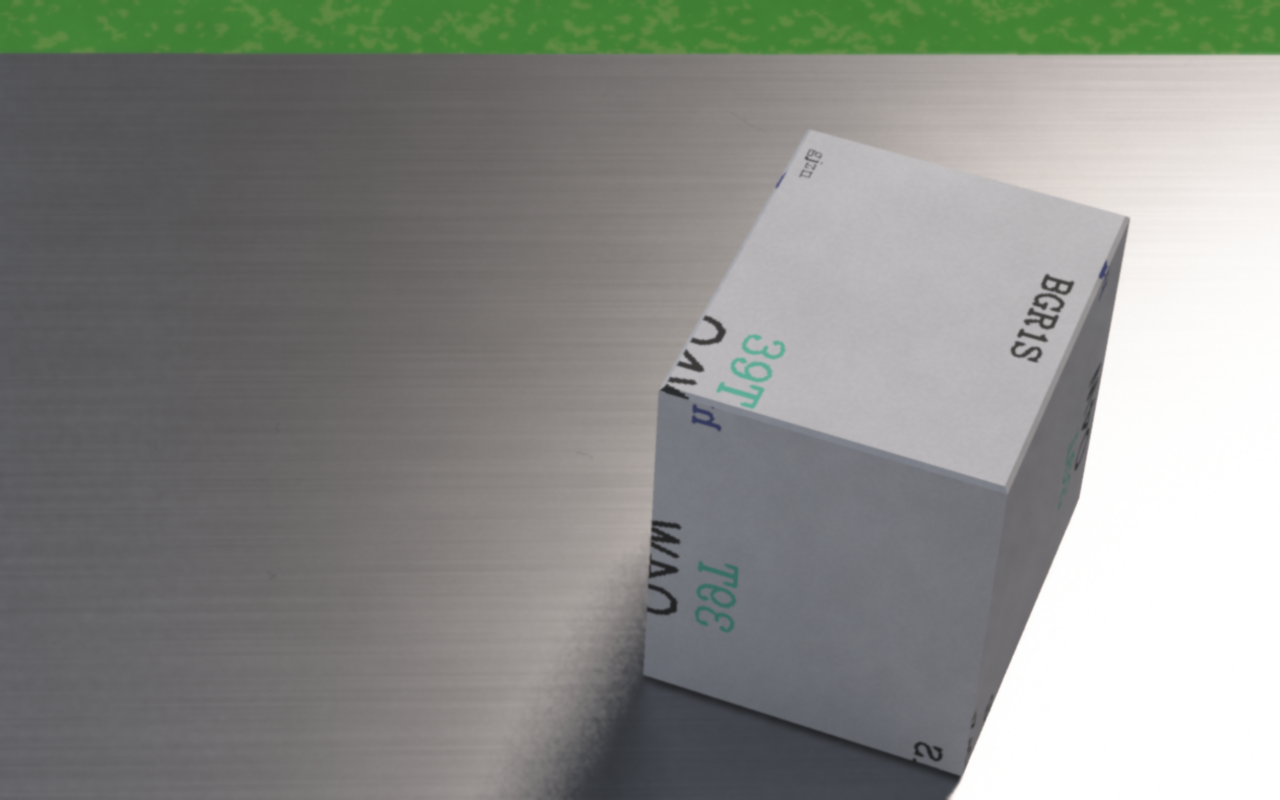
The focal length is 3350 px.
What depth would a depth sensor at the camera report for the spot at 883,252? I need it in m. 0.57m
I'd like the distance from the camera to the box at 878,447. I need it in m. 0.53m
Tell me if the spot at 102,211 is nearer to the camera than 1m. yes
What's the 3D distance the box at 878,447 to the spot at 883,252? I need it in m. 0.05m
